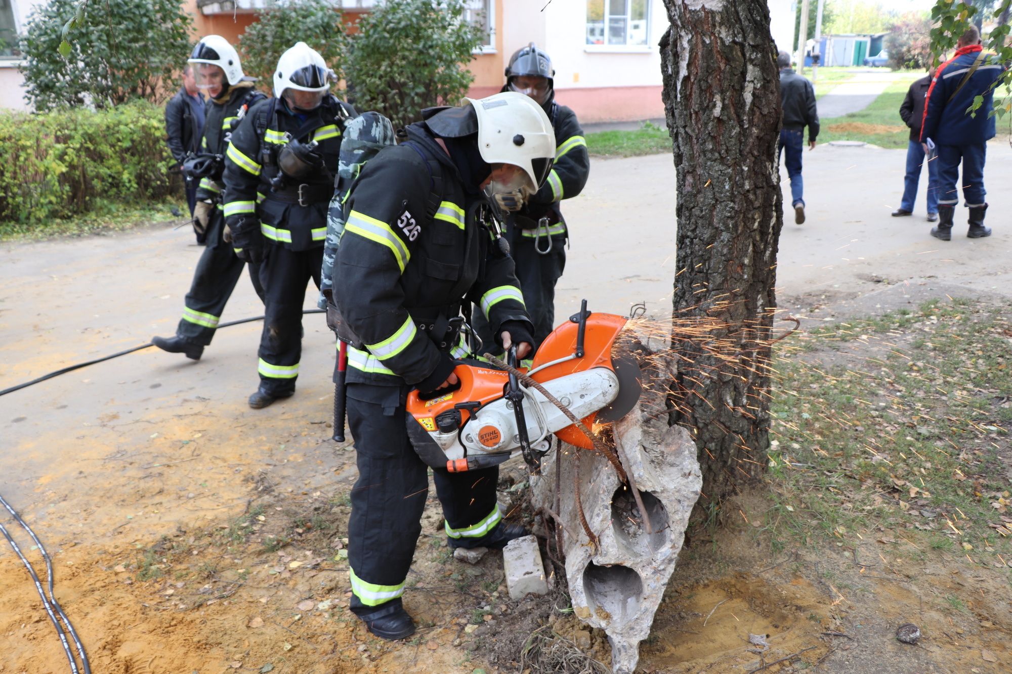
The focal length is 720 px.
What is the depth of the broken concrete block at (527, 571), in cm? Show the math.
Edges: (512, 539), (524, 597)
Actual size ~ 24.3 cm
Size in the image = sqrt((524 - 512)**2 + (597 - 539)**2) = 59 px
Distance = focal length * actual size / size in the image = 720 * 24.3 / 59 = 296.5 cm
